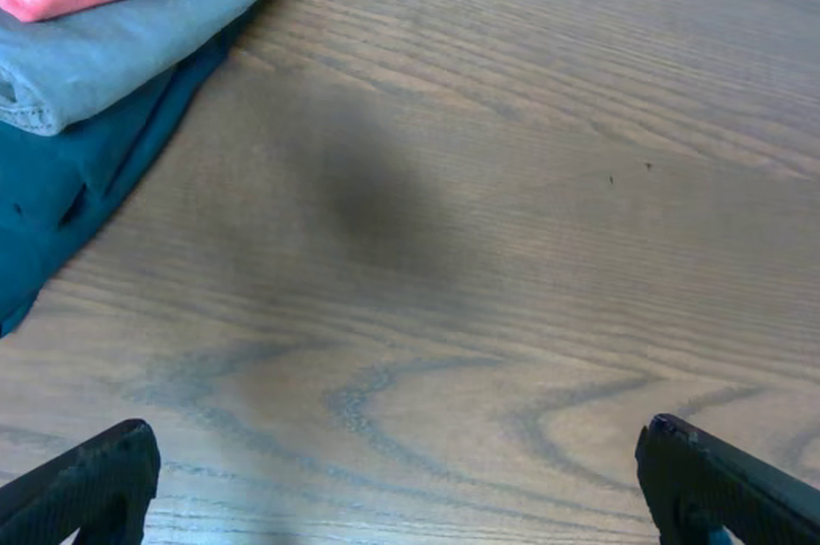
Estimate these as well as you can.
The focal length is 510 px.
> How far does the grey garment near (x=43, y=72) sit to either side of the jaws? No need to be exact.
left 6 in
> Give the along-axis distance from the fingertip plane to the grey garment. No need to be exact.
about 6 in
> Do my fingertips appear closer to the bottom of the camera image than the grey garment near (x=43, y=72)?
yes
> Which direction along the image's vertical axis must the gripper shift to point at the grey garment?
up
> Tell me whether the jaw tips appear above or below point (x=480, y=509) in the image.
above
